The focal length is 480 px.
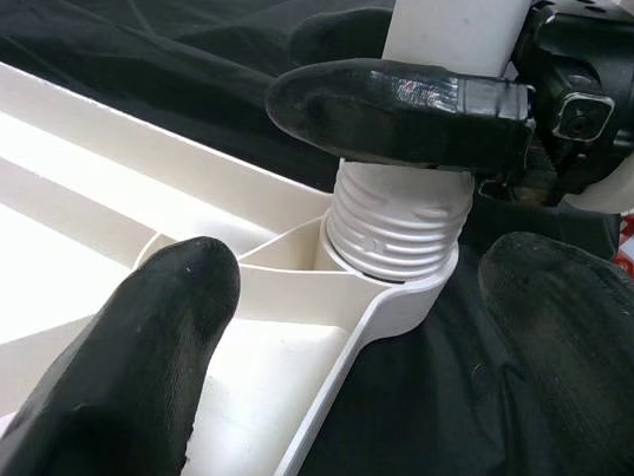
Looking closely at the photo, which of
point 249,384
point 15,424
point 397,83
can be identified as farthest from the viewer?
point 249,384

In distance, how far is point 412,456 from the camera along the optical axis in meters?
0.18

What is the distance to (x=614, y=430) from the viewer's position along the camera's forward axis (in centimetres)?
6.2

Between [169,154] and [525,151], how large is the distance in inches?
7.19

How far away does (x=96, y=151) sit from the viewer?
0.27 m

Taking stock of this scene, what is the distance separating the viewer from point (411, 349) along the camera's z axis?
20.9cm

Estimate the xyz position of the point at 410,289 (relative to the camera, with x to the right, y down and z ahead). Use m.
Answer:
(0.036, 0.020, 0.182)

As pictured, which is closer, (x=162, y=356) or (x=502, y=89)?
(x=162, y=356)

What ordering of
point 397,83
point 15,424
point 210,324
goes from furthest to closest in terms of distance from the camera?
point 397,83 > point 210,324 > point 15,424

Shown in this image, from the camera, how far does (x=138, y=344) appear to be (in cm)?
6.5

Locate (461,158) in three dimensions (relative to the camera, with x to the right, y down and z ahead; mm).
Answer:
(37, -20, 121)

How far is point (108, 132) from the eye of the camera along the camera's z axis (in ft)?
0.85

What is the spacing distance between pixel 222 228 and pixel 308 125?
0.13 meters

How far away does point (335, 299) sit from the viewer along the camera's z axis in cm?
18.9

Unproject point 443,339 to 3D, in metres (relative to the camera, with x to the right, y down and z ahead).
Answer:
(0.056, 0.045, 0.211)

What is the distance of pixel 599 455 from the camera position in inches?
2.54

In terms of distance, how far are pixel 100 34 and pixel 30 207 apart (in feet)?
0.60

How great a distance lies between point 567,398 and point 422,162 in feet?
0.22

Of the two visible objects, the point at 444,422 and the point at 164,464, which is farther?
the point at 444,422

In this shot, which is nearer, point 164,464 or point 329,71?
point 164,464

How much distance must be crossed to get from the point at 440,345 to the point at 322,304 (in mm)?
59

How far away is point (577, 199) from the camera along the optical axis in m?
0.14

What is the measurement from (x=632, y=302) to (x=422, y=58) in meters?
0.09
